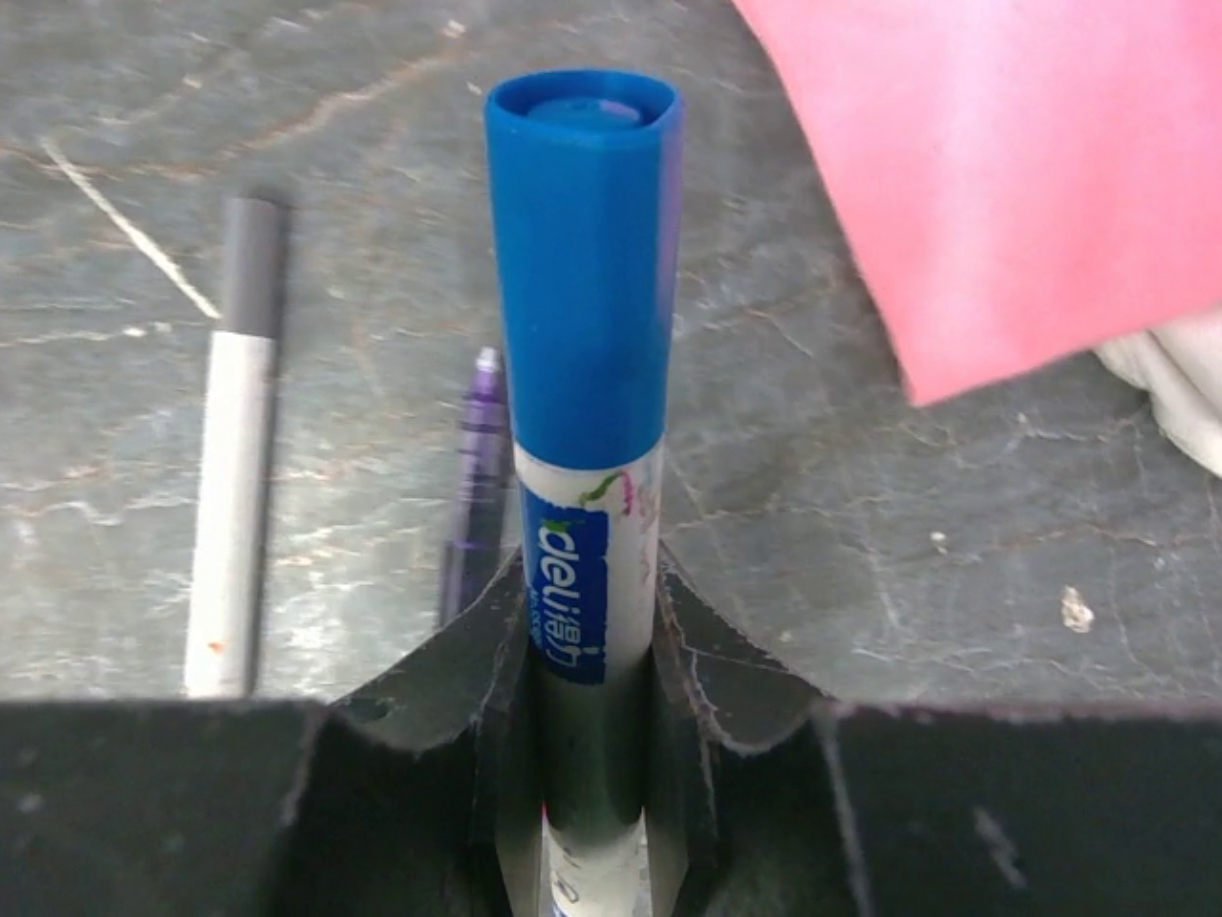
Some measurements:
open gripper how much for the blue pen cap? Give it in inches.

Probably around 0.6 inches.

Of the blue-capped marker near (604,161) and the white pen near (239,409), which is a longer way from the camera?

The white pen is the more distant one.

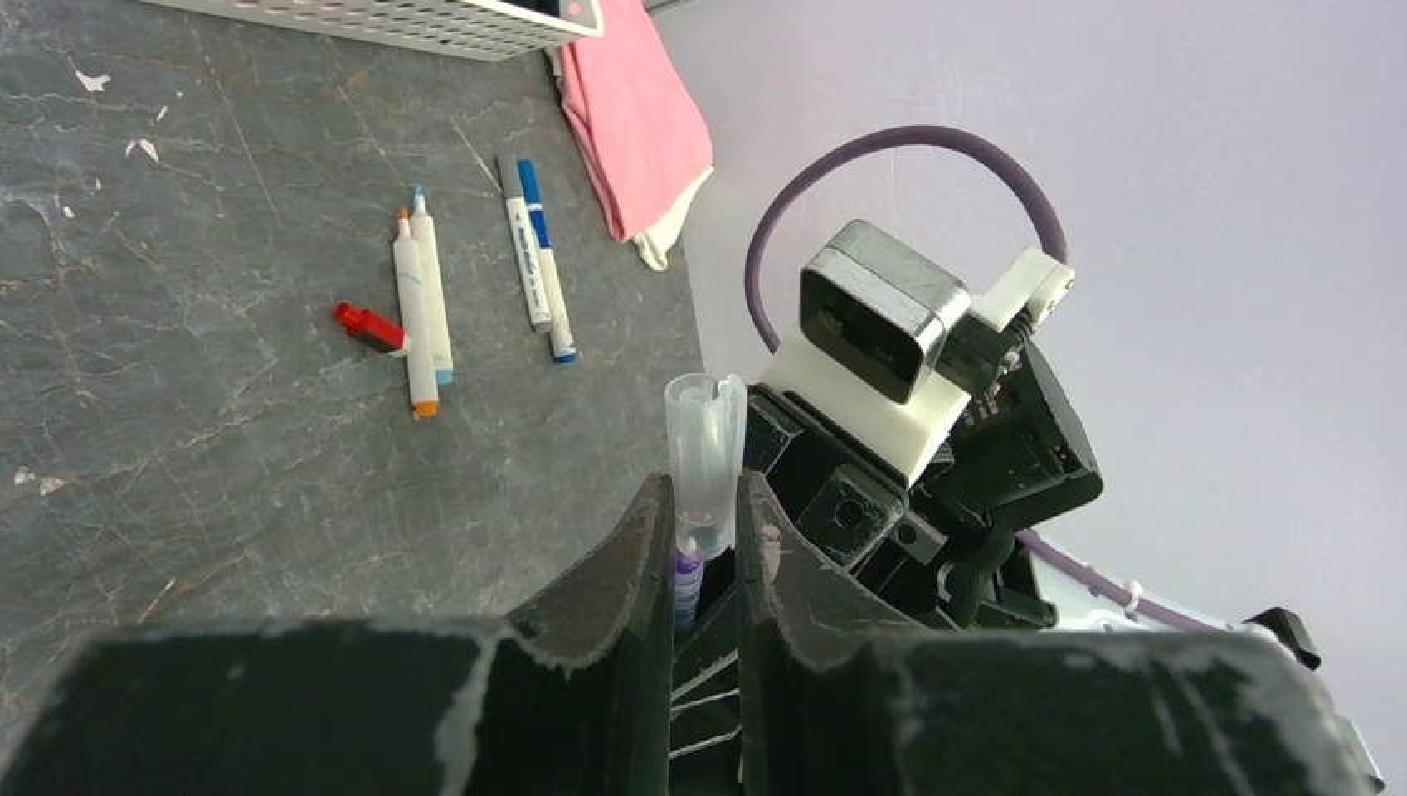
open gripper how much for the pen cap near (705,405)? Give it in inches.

Probably around 0.5 inches.

